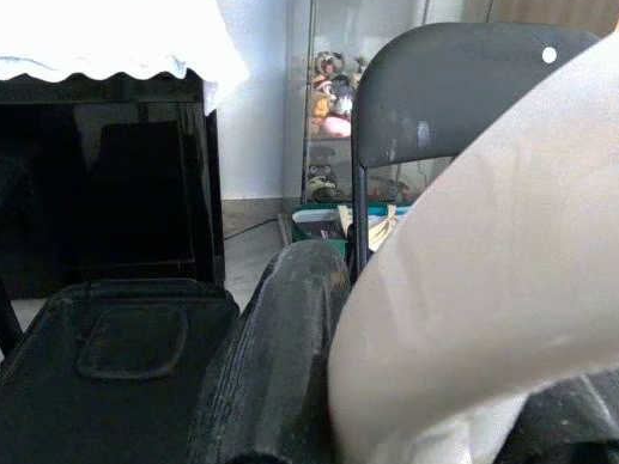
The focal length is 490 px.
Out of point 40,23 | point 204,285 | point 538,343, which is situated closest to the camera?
point 538,343

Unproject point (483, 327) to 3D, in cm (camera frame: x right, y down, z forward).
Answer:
(2.2, 1.2, 6.1)

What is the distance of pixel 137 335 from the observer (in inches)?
32.94

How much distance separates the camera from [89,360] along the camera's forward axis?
789 mm

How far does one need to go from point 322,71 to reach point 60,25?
675mm

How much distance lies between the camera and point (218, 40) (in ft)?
2.165

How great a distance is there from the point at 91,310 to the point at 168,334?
0.553 feet

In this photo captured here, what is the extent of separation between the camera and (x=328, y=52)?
1212 mm

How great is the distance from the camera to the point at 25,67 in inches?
24.73

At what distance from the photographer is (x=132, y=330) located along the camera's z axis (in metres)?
0.844

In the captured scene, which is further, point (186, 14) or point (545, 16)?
point (545, 16)

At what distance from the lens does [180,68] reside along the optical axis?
66.1 centimetres

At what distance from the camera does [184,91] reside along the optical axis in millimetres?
687

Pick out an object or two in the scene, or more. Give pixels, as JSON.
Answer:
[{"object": "dustpan handle", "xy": [492, 266]}]

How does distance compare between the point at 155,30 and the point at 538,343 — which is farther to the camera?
the point at 155,30

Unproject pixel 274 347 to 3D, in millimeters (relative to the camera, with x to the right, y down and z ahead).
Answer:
(-4, 15, 63)

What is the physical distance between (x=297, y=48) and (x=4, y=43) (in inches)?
24.62

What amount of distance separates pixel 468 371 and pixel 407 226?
2.0cm
